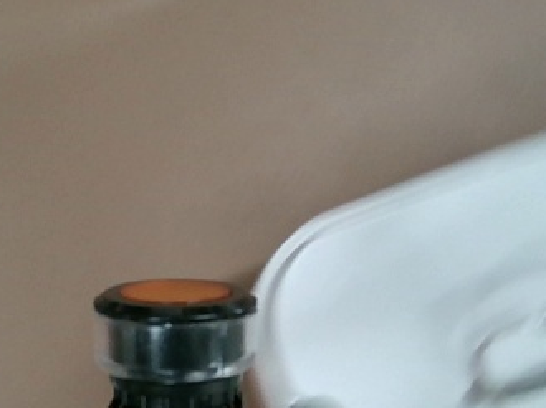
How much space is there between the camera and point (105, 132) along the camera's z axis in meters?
0.465

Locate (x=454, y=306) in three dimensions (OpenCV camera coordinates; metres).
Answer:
(0.097, 0.056, 0.351)

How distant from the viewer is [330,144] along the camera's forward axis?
51.2 cm

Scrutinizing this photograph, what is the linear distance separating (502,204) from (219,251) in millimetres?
200

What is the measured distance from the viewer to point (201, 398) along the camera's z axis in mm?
120

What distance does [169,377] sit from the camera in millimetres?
117

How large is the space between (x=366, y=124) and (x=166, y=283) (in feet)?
1.305

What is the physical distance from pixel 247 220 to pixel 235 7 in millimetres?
165

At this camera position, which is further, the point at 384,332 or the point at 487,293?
the point at 487,293

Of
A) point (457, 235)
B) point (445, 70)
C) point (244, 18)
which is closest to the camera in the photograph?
point (457, 235)

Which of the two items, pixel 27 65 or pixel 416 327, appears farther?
pixel 27 65

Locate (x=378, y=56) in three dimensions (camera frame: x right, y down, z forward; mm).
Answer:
(83, -116, 536)

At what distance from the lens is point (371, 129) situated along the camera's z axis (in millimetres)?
524

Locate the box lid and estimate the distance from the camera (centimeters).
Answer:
[512, 393], 35.3 centimeters

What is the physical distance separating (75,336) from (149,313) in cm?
34.4

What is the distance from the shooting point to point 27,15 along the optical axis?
1.521 feet

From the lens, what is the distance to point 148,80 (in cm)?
48.0

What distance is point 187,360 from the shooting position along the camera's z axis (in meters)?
0.117
